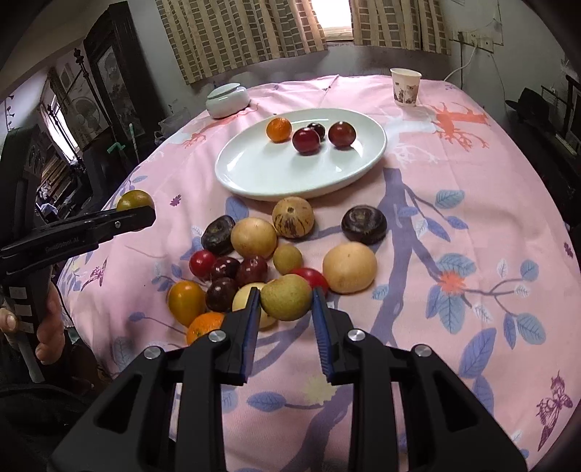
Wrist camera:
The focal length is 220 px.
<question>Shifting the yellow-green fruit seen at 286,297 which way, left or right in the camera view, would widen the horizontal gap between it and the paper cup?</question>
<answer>left</answer>
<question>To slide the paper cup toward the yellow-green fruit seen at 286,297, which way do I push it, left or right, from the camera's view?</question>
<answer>left</answer>
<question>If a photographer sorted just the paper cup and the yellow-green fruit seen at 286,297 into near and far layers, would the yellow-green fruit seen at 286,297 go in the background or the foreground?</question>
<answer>the foreground</answer>
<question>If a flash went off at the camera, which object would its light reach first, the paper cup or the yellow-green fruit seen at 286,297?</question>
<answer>the yellow-green fruit</answer>
